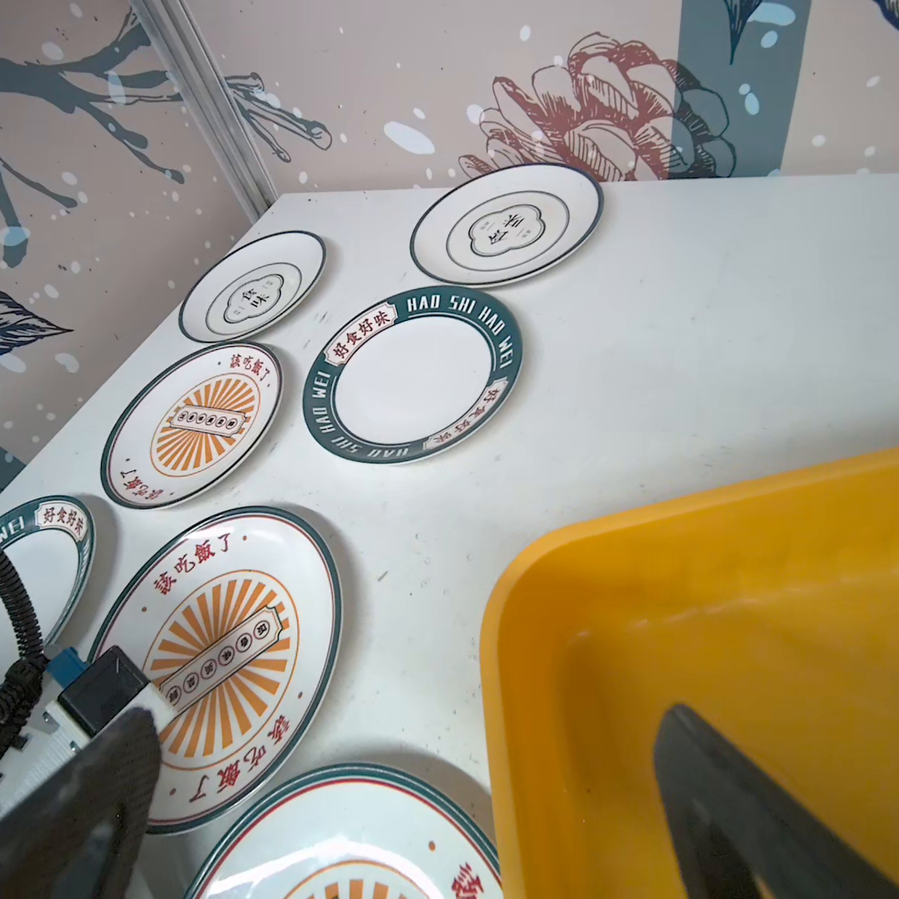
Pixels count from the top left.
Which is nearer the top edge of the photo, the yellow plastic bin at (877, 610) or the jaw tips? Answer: The yellow plastic bin at (877, 610)
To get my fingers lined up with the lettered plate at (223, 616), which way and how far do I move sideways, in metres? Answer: Left 0.125 metres
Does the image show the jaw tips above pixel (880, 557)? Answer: No
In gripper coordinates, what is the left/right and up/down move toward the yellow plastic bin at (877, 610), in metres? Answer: Right 0.212 metres; down 0.076 metres
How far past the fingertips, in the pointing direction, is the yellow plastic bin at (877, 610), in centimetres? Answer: 11.1 centimetres
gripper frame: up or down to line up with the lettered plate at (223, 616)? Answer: Down
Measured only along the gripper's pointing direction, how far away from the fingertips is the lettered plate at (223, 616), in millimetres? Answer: 191 millimetres
